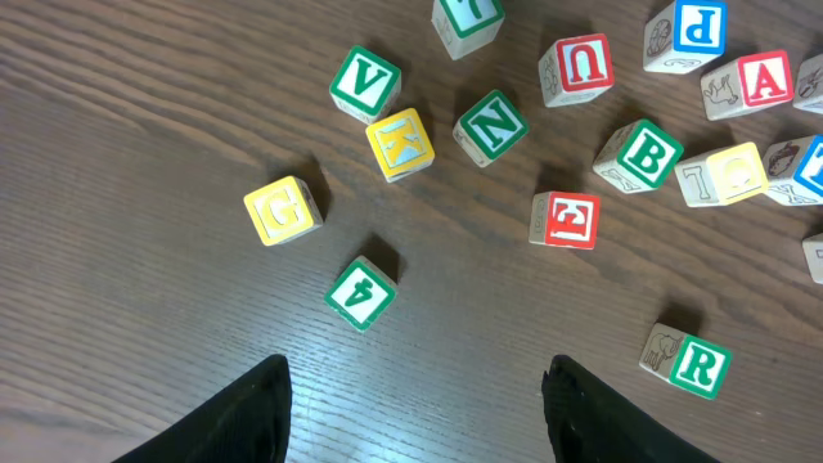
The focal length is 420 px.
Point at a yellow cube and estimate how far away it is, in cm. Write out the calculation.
Position in the image: (399, 139)
Endpoints: (388, 117), (412, 171)
Size in the image = √((412 − 388)² + (171 − 117)²) = 59 px
Actual size ≈ 3.2 cm
Depth = focal length × actual size / size in the image = 420 × 3.2 / 59 = 22.8 cm
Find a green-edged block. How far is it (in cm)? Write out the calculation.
Position in the image: (361, 295)
Endpoints: (343, 315), (381, 272)
Size in the image = √((381 − 343)² + (315 − 272)²) = 57 px
Actual size ≈ 3.2 cm
Depth = focal length × actual size / size in the image = 420 × 3.2 / 57 = 23.6 cm
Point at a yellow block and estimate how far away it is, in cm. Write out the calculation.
Position in the image: (736, 166)
Endpoints: (729, 148), (745, 197)
Size in the image = √((745 − 729)² + (197 − 148)²) = 52 px
Actual size ≈ 2.9 cm
Depth = focal length × actual size / size in the image = 420 × 2.9 / 52 = 23.4 cm
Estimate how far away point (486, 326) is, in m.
0.262
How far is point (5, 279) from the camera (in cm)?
25.2
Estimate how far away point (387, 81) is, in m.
0.228
